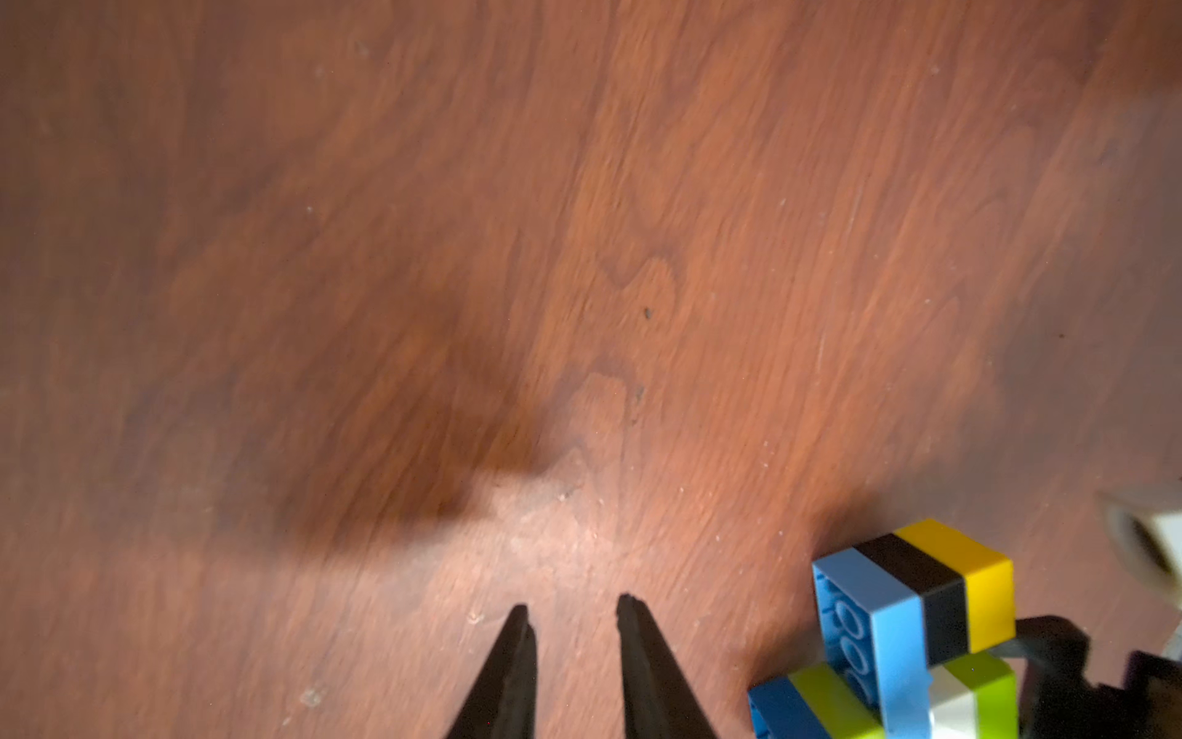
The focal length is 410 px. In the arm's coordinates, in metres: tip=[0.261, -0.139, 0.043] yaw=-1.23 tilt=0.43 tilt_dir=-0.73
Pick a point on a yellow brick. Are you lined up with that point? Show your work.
Yellow brick: at (987, 568)
Where the gripper would land: (548, 533)
Error right in the image ~ 0.151 m
Error up in the image ~ -0.029 m
Image right, in the arm's axes = (cos(yaw), sin(yaw)) = (cos(-1.23), sin(-1.23)) = (0.334, -0.942)
Image up, in the arm's axes = (-sin(yaw), cos(yaw)) = (0.942, 0.334)
Move = error right * image right + error up * image up = 0.151 * (0.334, -0.942) + (-0.029) * (0.942, 0.334) = (0.023, -0.152) m
Target = tip + move = (0.261, -0.139) + (0.023, -0.152) = (0.284, -0.291) m
Length of the move = sqrt(0.023**2 + (-0.152)**2) = 0.154 m
Lined up (within 0.02 m)? 0.154 >= 0.02, so no
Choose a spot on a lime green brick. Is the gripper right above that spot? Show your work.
Lime green brick: at (987, 675)
Where the gripper would land: (548, 533)
Error right in the image ~ 0.152 m
Error up in the image ~ -0.068 m
Image right, in the arm's axes = (cos(yaw), sin(yaw)) = (cos(-1.23), sin(-1.23)) = (0.334, -0.942)
Image up, in the arm's axes = (-sin(yaw), cos(yaw)) = (0.942, 0.334)
Move = error right * image right + error up * image up = 0.152 * (0.334, -0.942) + (-0.068) * (0.942, 0.334) = (-0.013, -0.166) m
Target = tip + move = (0.261, -0.139) + (-0.013, -0.166) = (0.248, -0.305) m
Length of the move = sqrt((-0.013)**2 + (-0.166)**2) = 0.167 m
Lined up (within 0.02 m)? 0.167 >= 0.02, so no
